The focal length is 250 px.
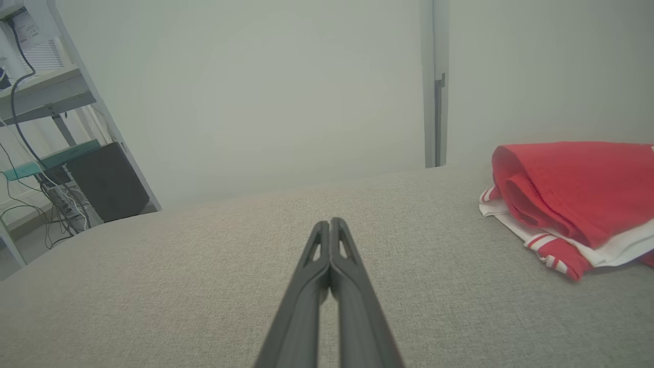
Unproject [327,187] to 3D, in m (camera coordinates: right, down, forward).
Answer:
(0.000, -0.035, 0.485)

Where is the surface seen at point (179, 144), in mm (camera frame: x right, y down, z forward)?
(-471, -194, 797)

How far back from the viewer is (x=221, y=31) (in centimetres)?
64.6

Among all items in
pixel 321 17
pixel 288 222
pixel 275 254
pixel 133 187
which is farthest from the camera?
pixel 133 187

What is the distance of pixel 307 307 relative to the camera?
69 mm

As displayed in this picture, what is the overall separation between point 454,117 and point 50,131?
270.1 cm

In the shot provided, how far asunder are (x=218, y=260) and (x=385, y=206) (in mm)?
248

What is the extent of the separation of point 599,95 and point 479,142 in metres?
0.32

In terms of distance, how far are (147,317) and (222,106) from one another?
24.55 inches

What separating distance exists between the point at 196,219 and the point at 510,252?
1.631 ft

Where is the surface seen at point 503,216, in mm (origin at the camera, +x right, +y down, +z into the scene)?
(212, 13, 301)

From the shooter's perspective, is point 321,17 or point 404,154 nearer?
point 321,17

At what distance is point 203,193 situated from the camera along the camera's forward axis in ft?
2.87

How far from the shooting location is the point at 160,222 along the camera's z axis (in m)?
0.51

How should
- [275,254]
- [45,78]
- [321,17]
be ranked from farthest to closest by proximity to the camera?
1. [45,78]
2. [321,17]
3. [275,254]

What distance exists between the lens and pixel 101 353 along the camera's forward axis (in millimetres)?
255

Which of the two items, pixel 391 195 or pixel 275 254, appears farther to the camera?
pixel 391 195

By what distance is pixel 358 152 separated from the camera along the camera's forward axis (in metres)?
0.77

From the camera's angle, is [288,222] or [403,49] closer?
[288,222]

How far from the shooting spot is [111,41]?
670mm

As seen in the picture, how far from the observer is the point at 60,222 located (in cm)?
122.8

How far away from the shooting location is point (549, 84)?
63.7 centimetres

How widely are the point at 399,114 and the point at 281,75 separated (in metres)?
0.34
